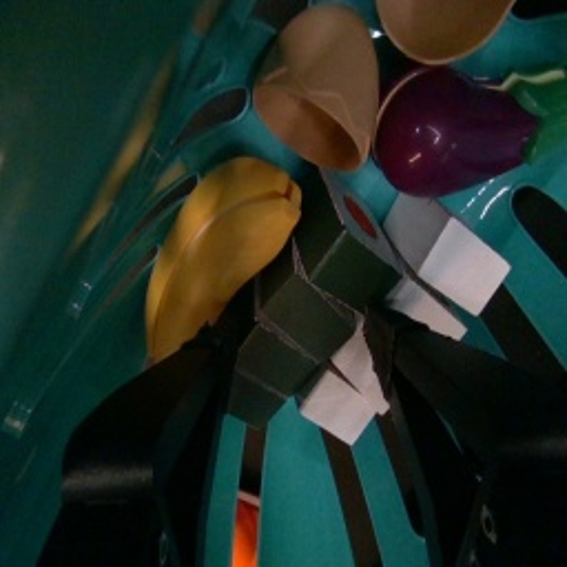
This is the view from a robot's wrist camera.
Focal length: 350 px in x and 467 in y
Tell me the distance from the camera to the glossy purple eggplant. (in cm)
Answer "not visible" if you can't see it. 11.6 cm.
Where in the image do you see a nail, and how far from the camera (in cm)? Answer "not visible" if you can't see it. not visible
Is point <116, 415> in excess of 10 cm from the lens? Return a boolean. False
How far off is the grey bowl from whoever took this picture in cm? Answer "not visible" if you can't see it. not visible
